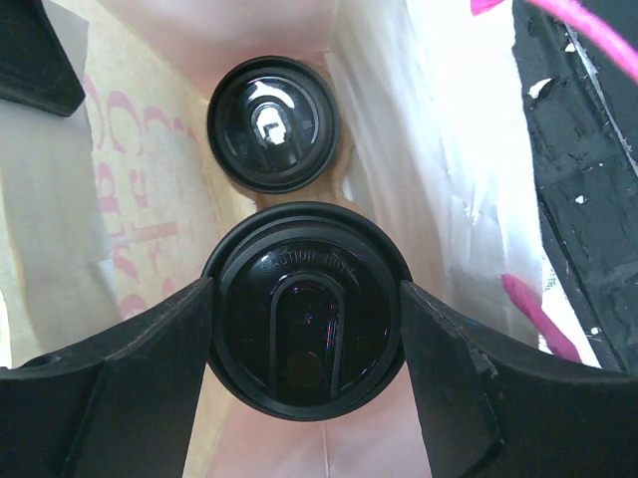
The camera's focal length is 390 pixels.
Prompt: Check whether point x=24, y=50 lies at a greater depth than point x=591, y=61.
A: Yes B: No
Response: B: No

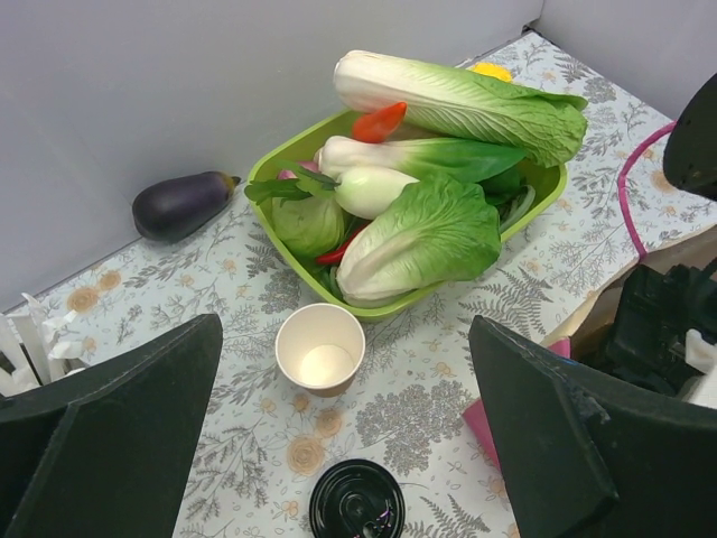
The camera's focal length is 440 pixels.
Prompt: Check whether point x=257, y=476 lies at a greater depth than point x=692, y=289.
A: Yes B: No
Response: A: Yes

